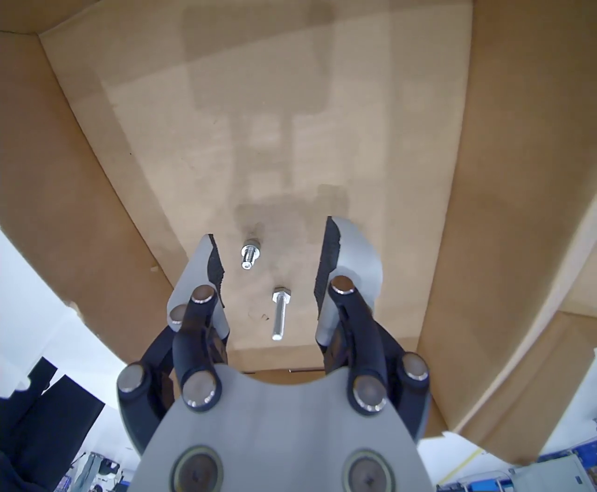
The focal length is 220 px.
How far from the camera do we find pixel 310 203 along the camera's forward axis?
139mm

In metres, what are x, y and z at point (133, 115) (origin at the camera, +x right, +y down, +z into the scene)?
(-0.081, -0.066, 0.117)

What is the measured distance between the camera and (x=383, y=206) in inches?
5.35

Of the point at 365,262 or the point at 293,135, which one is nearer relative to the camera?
the point at 365,262

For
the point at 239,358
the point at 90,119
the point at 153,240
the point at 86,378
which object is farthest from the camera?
the point at 86,378

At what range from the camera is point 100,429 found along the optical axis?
284.8 cm

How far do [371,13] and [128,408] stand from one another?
0.170m

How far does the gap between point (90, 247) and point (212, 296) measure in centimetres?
8.8

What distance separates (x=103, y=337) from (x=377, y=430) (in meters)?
0.142

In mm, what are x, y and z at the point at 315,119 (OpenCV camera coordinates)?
(15, -61, 113)

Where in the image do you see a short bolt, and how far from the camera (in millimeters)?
(249, 256), 151 millimeters

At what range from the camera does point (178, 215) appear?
0.148 metres

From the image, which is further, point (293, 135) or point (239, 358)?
point (239, 358)

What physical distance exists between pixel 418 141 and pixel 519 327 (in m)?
0.104

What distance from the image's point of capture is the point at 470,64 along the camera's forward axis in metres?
0.092

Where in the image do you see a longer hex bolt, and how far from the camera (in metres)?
[280, 313], 0.165 metres

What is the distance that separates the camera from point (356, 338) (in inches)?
2.77

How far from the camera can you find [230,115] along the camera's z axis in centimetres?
11.5

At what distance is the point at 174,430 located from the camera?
50 millimetres
